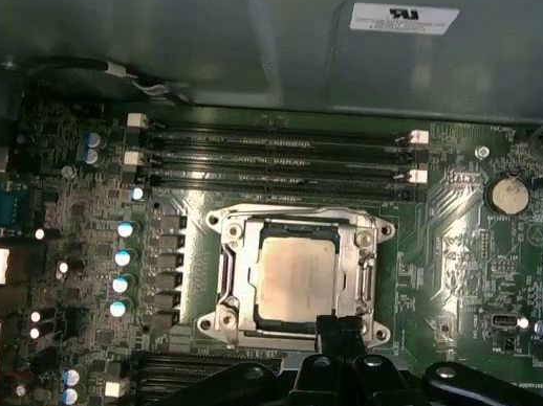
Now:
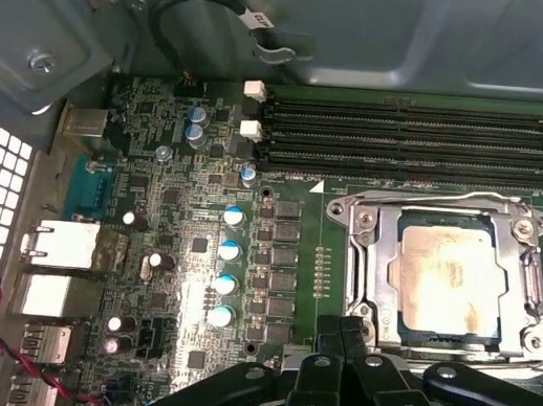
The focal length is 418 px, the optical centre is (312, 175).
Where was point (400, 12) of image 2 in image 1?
[243, 68]
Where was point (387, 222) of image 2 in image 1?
[251, 233]
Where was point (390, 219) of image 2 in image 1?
[254, 230]
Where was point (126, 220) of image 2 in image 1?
[38, 235]
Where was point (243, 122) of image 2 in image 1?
[127, 153]
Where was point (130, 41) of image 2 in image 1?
[14, 92]
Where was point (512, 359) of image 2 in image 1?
hidden
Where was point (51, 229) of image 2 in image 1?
out of view
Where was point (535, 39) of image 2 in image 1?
[369, 86]
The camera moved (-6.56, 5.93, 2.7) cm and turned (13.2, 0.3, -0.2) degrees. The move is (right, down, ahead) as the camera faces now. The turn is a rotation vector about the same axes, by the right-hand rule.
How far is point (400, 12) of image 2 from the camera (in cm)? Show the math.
Same point in image 1: (243, 68)
Lens distortion: small
With the camera's turn undone = (243, 68) rotated by (-13.2, -0.3, 0.2) degrees = (243, 166)
Shift in x = 243 - 400 = -157 px
Pixels from centre = 243 - 312 = -69 px
Depth = (focal length * move right - pixels from centre * move ahead) / shift = (418 * (-6.56) - (-69) * 2.7) / (-157) = (-2742.08 - (-186.3)) / (-157) = -2555.78 / (-157) = 16.3 cm
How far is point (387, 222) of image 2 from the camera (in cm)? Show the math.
Same point in image 1: (251, 233)
Lens distortion: small
With the camera's turn undone = (251, 233) rotated by (-13.2, -0.3, 0.2) degrees = (245, 336)
Shift in x = 245 - 387 = -142 px
Pixels from centre = 245 - 312 = -67 px
Depth = (focal length * move right - pixels from centre * move ahead) / shift = (418 * (-6.56) - (-67) * 2.7) / (-142) = (-2742.08 - (-180.9)) / (-142) = -2561.18 / (-142) = 18.0 cm
